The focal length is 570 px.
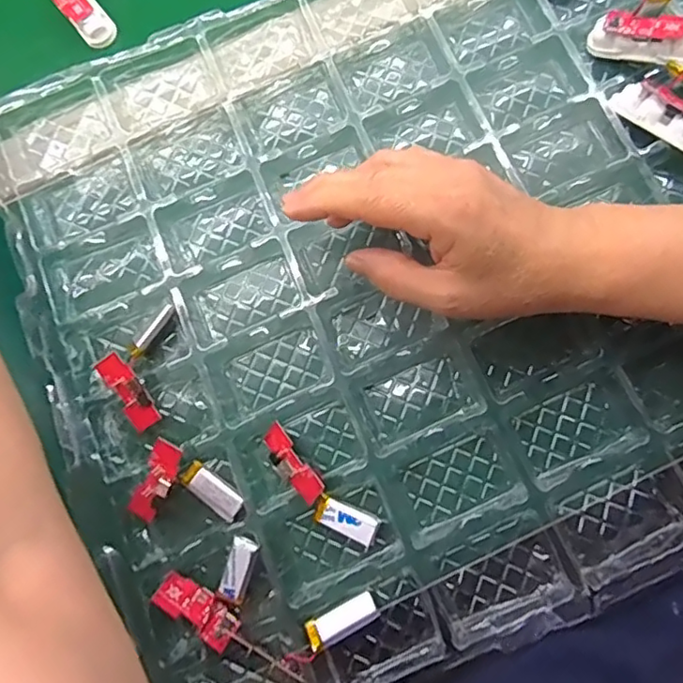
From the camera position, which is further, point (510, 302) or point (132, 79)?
point (132, 79)

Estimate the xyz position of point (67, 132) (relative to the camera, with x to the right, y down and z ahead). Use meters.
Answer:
(-0.165, -0.129, 0.348)

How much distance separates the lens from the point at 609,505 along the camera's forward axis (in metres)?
0.289

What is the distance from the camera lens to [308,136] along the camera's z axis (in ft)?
1.116

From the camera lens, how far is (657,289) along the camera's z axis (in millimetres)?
245

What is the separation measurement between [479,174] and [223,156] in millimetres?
171

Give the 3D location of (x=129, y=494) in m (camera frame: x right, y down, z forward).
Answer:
(-0.110, 0.077, 0.328)

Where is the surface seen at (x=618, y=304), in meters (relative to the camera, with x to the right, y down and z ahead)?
(0.128, -0.018, 0.254)

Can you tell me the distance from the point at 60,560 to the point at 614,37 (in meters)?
0.369

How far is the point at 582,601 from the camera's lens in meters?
0.270

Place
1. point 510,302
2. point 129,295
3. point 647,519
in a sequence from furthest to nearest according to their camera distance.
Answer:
point 129,295
point 647,519
point 510,302

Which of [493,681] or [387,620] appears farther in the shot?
[387,620]

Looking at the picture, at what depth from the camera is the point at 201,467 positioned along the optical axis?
32.3 centimetres

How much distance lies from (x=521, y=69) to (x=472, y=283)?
16.2cm

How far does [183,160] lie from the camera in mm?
347

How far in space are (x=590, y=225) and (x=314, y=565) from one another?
0.219 metres

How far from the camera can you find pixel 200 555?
0.322 meters

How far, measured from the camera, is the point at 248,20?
1.083 ft

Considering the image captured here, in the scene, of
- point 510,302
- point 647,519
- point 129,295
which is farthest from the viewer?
point 129,295

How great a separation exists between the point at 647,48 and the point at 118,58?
0.308m

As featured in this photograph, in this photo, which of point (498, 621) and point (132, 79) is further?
point (132, 79)

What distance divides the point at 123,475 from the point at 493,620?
0.203 m

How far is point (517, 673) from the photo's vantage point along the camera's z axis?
0.885 feet
